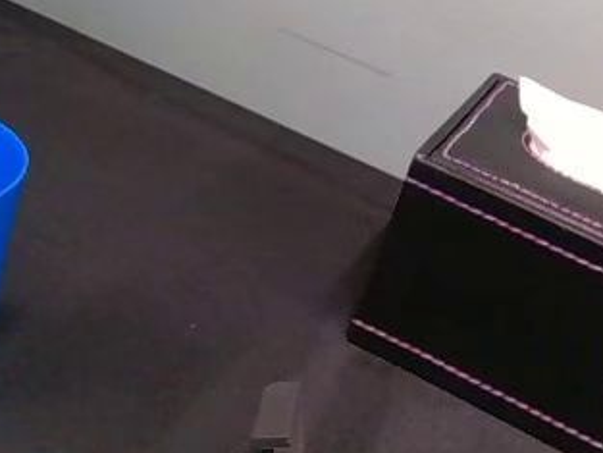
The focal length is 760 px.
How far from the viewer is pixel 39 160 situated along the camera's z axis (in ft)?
1.264

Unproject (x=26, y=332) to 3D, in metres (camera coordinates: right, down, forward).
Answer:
(-0.099, 0.038, 0.297)

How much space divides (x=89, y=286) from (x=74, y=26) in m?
0.596

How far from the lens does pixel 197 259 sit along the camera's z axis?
353mm

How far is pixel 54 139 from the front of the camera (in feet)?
1.325

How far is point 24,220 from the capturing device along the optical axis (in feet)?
1.143

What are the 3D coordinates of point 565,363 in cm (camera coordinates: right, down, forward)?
(10.2, 5.3, 28.8)

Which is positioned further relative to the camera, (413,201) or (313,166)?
(313,166)

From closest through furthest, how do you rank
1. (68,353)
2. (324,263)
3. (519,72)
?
(68,353) < (324,263) < (519,72)

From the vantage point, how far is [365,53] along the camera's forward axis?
2.298ft

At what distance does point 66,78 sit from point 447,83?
1.142ft

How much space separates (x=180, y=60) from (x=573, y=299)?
23.87 inches

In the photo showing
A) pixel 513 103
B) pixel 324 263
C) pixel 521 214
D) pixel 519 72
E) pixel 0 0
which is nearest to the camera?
pixel 521 214

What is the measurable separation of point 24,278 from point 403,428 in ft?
0.528

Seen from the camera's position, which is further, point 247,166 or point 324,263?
point 247,166

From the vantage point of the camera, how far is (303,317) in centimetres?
33.8

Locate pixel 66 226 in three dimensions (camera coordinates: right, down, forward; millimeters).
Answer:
(-102, -1, 352)

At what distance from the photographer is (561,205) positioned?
0.905 feet

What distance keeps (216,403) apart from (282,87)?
510mm

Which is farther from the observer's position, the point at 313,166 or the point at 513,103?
the point at 313,166

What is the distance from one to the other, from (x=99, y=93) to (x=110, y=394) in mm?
220

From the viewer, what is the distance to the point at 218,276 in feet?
1.140

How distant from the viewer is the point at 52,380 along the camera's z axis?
0.929 feet
